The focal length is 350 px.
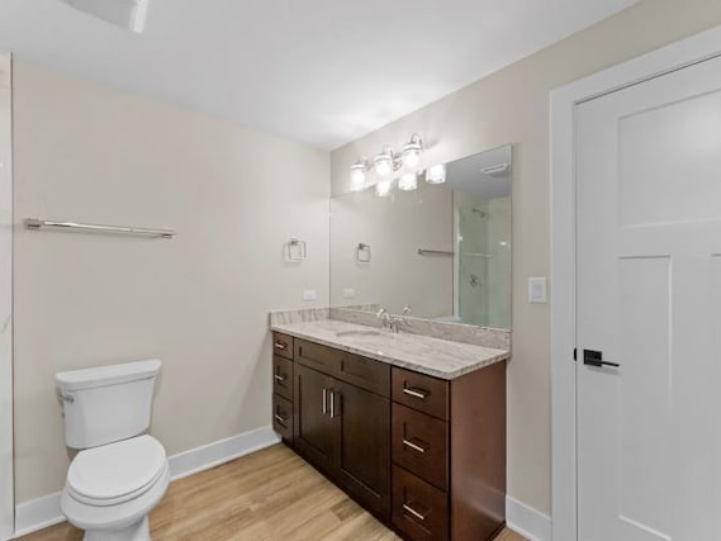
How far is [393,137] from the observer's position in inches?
95.5

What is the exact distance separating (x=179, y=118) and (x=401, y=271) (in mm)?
1772

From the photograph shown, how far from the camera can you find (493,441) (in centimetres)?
169

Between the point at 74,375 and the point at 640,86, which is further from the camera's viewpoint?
the point at 74,375

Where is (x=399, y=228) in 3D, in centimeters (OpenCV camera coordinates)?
(28, -30, 251)

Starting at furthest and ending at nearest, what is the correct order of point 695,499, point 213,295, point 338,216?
point 338,216 → point 213,295 → point 695,499

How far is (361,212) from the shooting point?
8.98 ft

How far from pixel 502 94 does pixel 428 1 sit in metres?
0.67

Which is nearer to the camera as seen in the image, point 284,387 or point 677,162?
point 677,162

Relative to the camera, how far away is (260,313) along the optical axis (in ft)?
8.42

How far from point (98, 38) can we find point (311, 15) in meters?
1.00

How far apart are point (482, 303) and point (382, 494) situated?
111cm

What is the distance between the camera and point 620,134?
1456mm

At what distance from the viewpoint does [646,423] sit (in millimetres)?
1392

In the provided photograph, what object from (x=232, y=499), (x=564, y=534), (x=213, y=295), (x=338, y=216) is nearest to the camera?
(x=564, y=534)

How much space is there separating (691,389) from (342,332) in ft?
5.69

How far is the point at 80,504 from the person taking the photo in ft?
4.39

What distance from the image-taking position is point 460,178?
206cm

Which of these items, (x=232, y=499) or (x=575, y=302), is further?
(x=232, y=499)

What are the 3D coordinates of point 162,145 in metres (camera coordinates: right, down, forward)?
(-1.23, -0.78, 2.13)

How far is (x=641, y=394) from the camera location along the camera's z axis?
141 centimetres

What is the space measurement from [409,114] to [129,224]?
1869 mm

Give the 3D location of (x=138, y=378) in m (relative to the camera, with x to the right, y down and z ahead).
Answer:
(-1.19, 0.58, 1.84)
